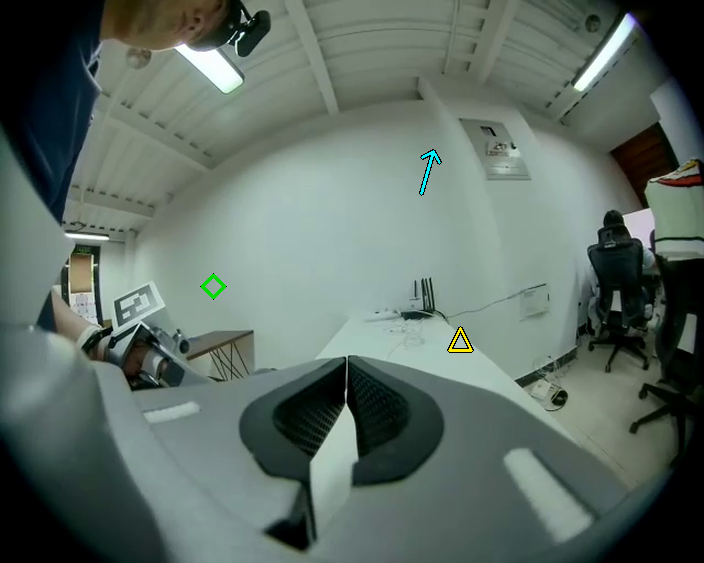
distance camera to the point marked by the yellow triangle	0.54 m
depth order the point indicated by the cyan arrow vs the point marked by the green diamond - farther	The point marked by the green diamond
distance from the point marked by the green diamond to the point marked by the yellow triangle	2.08 m
